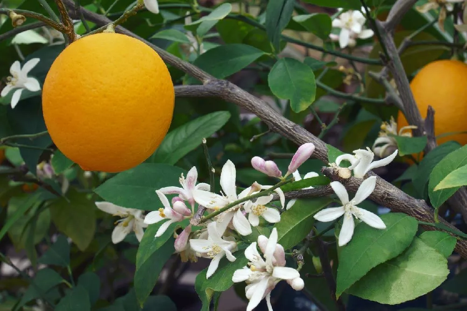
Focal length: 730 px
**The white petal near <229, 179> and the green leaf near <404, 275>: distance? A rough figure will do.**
0.10 m

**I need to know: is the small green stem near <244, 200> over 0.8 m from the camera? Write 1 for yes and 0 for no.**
0

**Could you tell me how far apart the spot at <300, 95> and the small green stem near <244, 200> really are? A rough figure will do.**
0.14 m

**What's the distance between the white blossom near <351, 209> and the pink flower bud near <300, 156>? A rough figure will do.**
0.04 m

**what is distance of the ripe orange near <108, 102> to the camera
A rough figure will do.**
0.38 m

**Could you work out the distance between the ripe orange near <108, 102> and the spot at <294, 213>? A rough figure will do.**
0.11 m

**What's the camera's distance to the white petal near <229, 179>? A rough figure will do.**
0.40 m

